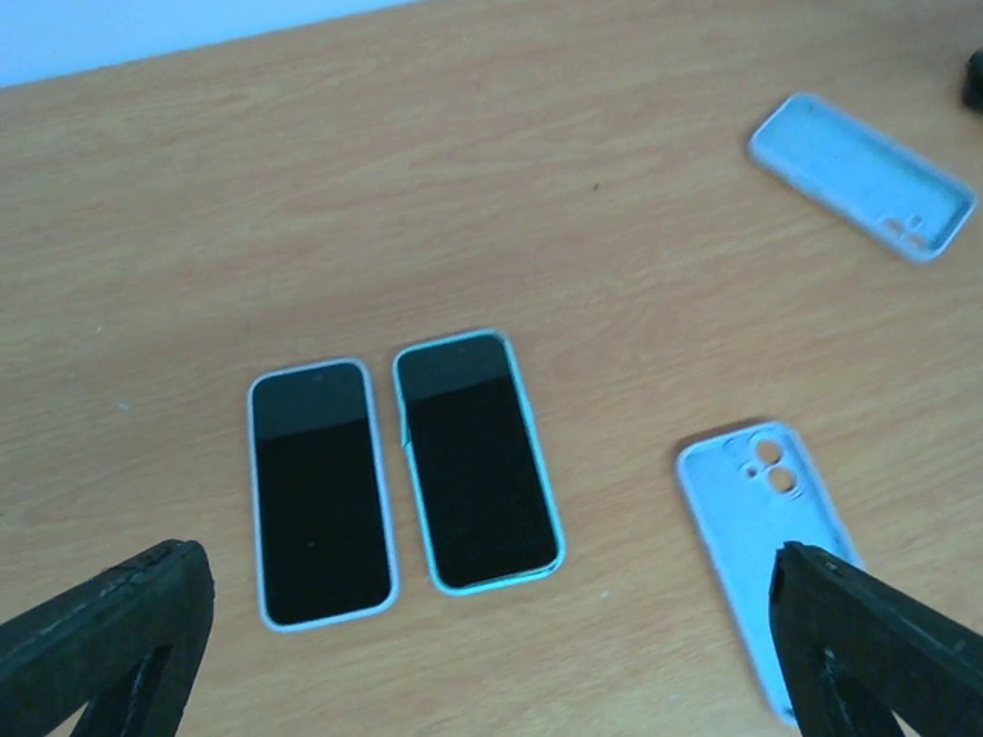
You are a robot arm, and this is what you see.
In the picture, is the light blue phone case at (745, 521) further left or further right than the pale blue case at (544, 571)?
(1) left (2) right
Answer: 2
Does 80 mm of forward motion undershoot the pale blue case at (544, 571), in terms of where the gripper's fingertips end up?
(1) No (2) Yes
Answer: 2
